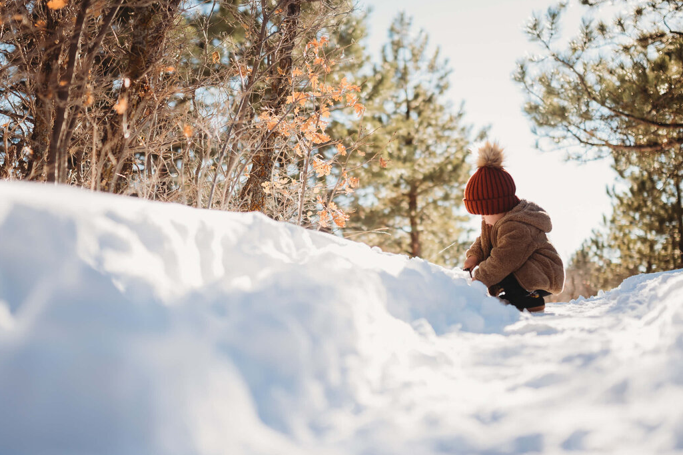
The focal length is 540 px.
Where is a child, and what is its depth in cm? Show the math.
Location: (509, 238)
Edge pixels: (479, 150), (536, 312)
Apparent size = √((536 − 479)² + (312 − 150)²) = 172 px
Actual size ≈ 63.0 cm
Distance from the camera = focal length × actual size ÷ apparent size = 540 × 63.0 ÷ 172 = 197.8 cm
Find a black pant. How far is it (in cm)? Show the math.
Location: (520, 294)
Edge pixels: (495, 284), (544, 302)
Apparent size = √((544 − 495)² + (302 − 284)²) = 52 px
Actual size ≈ 19.1 cm
Distance from the camera = focal length × actual size ÷ apparent size = 540 × 19.1 ÷ 52 = 198.3 cm
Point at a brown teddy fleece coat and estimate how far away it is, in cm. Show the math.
Location: (519, 250)
Edge pixels: (481, 230), (564, 274)
Apparent size = √((564 − 481)² + (274 − 230)²) = 94 px
Actual size ≈ 33.8 cm
Distance from the camera = focal length × actual size ÷ apparent size = 540 × 33.8 ÷ 94 = 194.2 cm
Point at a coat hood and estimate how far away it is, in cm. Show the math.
Location: (530, 216)
Edge pixels: (508, 212), (552, 222)
Apparent size = √((552 − 508)² + (222 − 212)²) = 45 px
Actual size ≈ 16.1 cm
Distance from the camera = focal length × actual size ÷ apparent size = 540 × 16.1 ÷ 45 = 193.2 cm
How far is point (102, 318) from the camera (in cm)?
86.5
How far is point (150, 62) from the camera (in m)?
1.893
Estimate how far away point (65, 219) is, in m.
0.898
